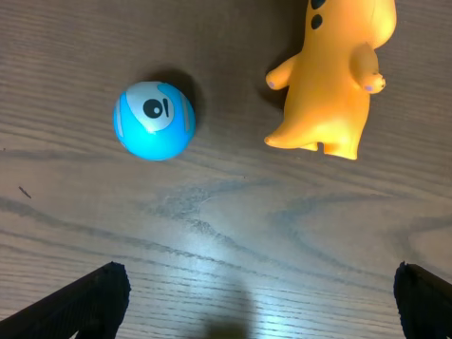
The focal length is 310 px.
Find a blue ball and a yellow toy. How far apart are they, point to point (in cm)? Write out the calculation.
Blue ball: at (154, 114), depth ≈ 20.7 cm
Yellow toy: at (330, 75), depth ≈ 20.9 cm
Gap in the image plane ≈ 12.2 cm
Depth gap = 20.9 - 20.7 = 0.2 cm
Straight-line distance = √(gap in the image plane² + depth gap²) = √(12.2² + 0.2²) = 12.2 cm
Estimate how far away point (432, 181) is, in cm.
28.2
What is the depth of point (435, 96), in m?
0.276
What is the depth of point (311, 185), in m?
0.276
